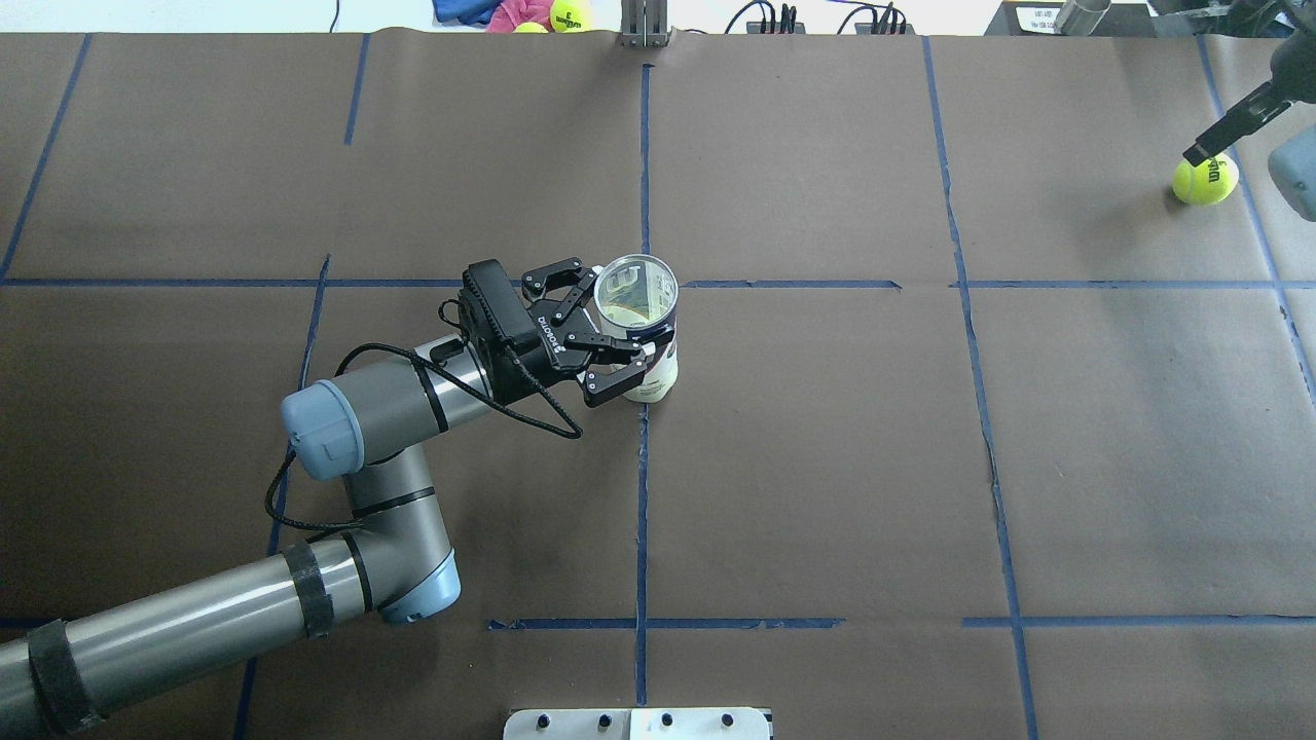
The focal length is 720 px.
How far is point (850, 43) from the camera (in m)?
1.033
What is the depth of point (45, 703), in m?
0.495
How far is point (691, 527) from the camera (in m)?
0.791
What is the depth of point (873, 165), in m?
0.967
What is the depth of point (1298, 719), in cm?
73.3
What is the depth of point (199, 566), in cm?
76.8
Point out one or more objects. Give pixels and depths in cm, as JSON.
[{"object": "small metal cup", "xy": [1074, 16], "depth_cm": 106.9}, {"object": "aluminium frame post", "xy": [643, 22], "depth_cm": 98.8}, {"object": "blue cloth", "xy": [469, 12], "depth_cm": 117.4}, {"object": "yellow spare tennis ball", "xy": [565, 15], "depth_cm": 112.1}]
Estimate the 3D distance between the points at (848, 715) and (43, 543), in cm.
86.8
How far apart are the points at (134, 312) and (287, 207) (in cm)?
21.9
